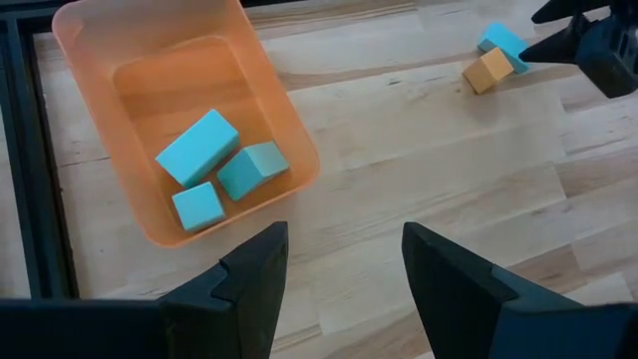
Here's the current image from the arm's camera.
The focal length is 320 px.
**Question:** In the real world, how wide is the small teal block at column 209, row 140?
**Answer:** about 3.4cm

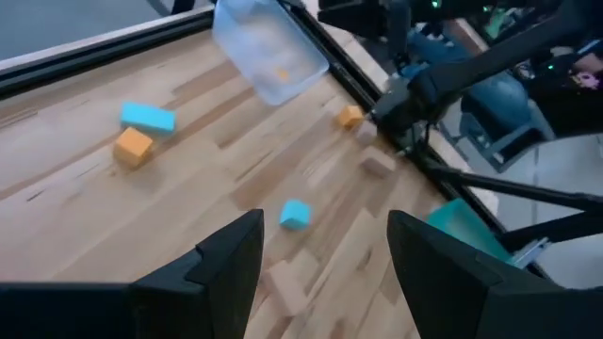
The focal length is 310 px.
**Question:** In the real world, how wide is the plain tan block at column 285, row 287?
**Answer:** about 3.6cm

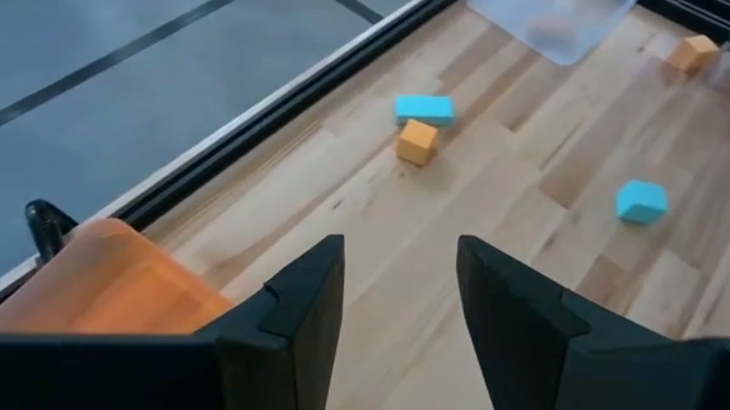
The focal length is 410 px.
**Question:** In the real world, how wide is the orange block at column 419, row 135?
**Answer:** about 3.6cm

